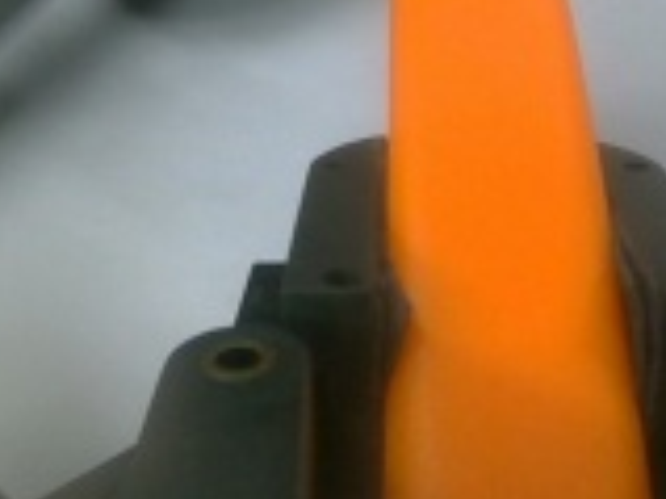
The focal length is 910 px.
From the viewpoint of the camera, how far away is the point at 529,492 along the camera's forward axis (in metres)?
0.071

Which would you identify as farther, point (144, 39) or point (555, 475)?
point (144, 39)

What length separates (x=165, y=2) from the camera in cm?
25.5

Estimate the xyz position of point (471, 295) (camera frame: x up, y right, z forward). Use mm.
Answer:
(-4, 12, 80)

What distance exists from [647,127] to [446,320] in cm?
9.9

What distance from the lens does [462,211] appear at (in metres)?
0.083

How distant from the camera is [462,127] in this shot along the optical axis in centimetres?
8.6

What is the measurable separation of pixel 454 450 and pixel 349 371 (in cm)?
1.1

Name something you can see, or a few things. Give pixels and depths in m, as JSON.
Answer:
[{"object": "orange handle", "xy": [492, 39], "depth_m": 0.088}]

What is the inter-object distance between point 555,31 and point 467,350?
0.035 metres

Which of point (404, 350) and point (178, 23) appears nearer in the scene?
point (404, 350)

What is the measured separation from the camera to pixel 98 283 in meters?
0.207

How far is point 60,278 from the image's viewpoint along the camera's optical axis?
0.214 metres

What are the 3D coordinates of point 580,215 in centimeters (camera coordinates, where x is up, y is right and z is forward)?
(0.3, 2.3, 8.3)

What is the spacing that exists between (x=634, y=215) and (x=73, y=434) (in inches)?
5.35

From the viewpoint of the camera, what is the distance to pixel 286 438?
2.48 inches

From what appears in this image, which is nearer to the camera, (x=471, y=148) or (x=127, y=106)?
(x=471, y=148)

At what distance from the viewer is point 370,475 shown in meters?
0.081
